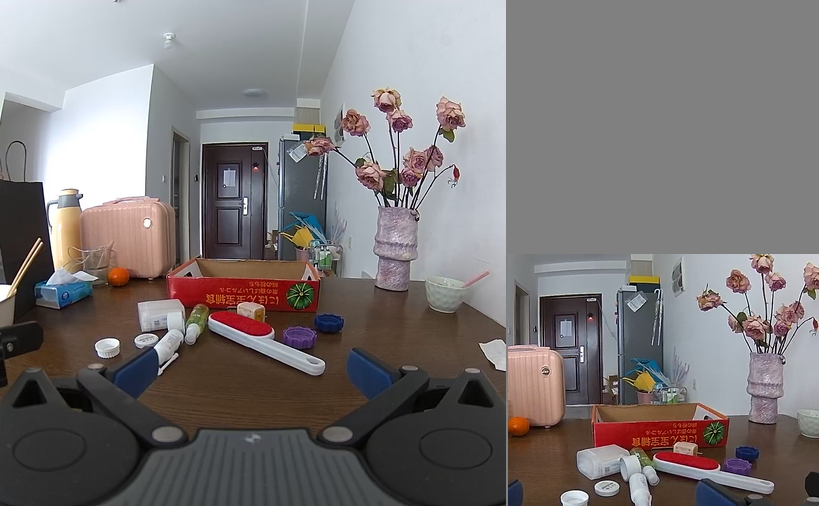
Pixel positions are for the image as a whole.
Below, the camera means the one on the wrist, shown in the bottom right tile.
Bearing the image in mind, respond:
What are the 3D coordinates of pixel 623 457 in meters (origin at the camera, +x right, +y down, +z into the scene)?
(-0.069, 0.135, 0.461)

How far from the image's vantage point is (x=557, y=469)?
0.48 metres

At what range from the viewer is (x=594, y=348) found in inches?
197.62

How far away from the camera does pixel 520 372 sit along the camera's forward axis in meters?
0.72

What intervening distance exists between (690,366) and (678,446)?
1.96 meters

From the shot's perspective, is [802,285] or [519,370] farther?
[802,285]

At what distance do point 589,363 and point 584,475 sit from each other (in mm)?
4751

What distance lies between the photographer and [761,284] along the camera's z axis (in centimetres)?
125.6

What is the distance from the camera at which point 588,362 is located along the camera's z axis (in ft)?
16.46

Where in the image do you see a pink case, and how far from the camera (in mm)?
(517, 386), 725 mm

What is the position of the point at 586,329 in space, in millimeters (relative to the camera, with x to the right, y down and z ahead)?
(-1418, -983, 4956)

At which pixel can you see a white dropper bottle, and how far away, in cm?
(640, 494), 37.2 cm

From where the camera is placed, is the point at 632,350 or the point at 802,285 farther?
the point at 632,350

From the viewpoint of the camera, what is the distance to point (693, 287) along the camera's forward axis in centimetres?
228.8

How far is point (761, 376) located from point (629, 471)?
631 mm

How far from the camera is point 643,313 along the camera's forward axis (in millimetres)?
3421

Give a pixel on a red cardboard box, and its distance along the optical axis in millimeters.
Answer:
[659,429], 613 millimeters

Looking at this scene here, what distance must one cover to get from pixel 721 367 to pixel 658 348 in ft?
5.86

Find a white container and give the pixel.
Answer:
[601, 461]

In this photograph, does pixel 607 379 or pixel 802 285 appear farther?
pixel 607 379

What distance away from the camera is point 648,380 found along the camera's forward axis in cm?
301.5
